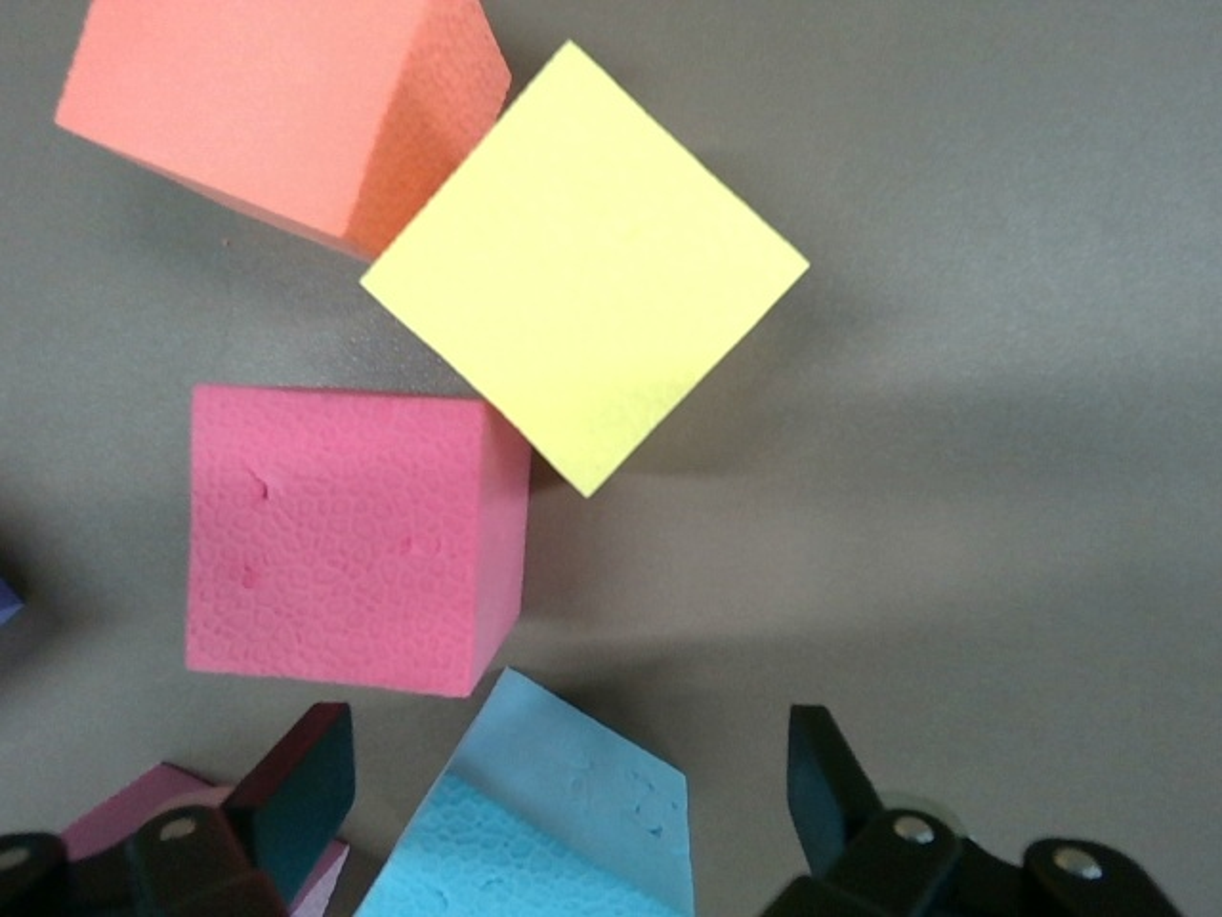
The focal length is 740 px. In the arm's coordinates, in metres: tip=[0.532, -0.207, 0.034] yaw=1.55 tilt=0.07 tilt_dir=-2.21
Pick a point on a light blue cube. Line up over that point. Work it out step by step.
Light blue cube: pixel (547, 810)
Spot straight below the gripper: (588, 682)
Gap right in the picture: about -0.004 m
Gap up in the picture: about -0.009 m
Picture right, in the arm's axes = (cos(yaw), sin(yaw)) = (cos(1.55), sin(1.55)) = (0.021, 1.000)
Picture up, in the arm's axes = (-sin(yaw), cos(yaw)) = (-1.000, 0.021)
Move = gap right * picture right + gap up * picture up = -0.004 * (0.021, 1.000) + (-0.009) * (-1.000, 0.021) = (0.009, -0.004) m
New position = tip + move = (0.532, -0.207) + (0.009, -0.004) = (0.541, -0.211) m
Distance to move = sqrt(0.009^2 + (-0.004)^2) = 0.010 m
Lined up before the move (within 0.02 m)? 0.010 < 0.02, so yes
